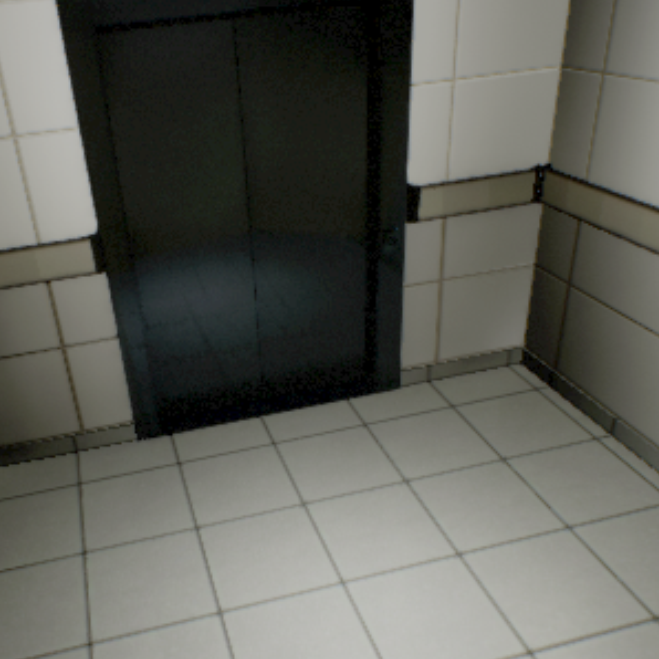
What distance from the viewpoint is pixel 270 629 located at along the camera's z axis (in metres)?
2.57

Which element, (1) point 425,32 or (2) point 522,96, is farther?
(2) point 522,96

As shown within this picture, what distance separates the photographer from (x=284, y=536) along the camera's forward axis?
301 centimetres

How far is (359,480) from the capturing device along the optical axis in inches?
132

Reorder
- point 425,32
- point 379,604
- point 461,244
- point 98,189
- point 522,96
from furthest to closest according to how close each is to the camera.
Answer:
point 461,244 → point 522,96 → point 425,32 → point 98,189 → point 379,604

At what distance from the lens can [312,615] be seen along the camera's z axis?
2630mm

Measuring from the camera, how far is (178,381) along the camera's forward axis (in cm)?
374

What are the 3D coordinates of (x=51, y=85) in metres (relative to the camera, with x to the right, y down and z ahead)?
(-1.15, -1.00, 2.86)

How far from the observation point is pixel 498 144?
3.70 metres

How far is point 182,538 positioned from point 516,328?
229 cm

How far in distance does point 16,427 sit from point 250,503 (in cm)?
128

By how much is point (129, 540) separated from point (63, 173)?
164 centimetres

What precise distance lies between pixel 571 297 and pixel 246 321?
1.67m

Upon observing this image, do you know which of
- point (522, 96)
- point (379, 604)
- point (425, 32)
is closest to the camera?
point (379, 604)

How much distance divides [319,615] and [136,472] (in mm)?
1271

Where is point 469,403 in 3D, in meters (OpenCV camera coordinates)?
(0.73, 0.42, 3.95)

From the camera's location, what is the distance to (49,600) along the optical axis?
8.74ft

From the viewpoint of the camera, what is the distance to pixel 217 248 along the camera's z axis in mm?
3515

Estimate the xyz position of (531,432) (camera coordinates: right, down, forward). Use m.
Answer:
(0.99, 0.53, 3.71)

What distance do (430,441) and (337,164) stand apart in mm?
1452

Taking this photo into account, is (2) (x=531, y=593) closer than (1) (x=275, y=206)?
Yes

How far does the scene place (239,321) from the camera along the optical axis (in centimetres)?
372

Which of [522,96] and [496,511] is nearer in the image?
[496,511]
